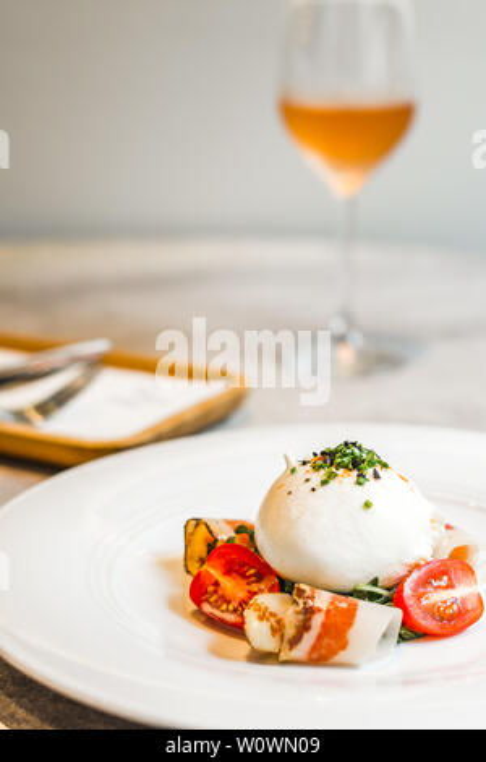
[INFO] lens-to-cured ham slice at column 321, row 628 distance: 59.5 cm.
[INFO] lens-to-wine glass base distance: 101.9 cm.
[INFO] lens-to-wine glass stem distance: 107.0 cm.
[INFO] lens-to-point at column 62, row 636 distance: 58.5 cm.
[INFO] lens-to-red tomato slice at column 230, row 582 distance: 63.1 cm.
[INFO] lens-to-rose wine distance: 97.9 cm.
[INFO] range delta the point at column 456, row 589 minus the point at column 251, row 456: -12.6 cm.
